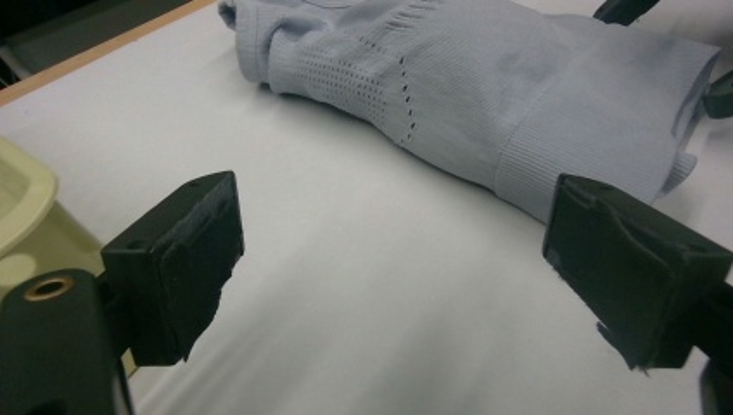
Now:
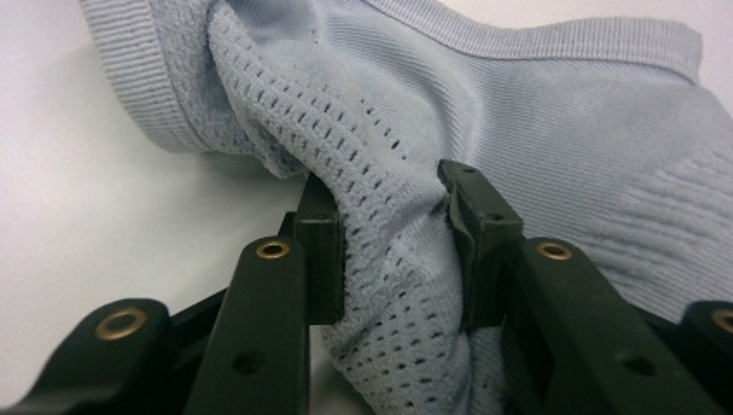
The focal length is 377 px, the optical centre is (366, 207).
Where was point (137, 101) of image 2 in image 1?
[256, 77]
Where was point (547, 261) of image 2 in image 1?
on the gripper
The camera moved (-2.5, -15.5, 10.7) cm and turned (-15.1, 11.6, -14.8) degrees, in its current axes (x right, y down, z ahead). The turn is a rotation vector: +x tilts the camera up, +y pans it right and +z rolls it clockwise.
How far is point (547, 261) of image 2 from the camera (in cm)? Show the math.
Match in image 1: it moves with the camera, so can't triangulate
Estimated depth ≈ 7.3 cm
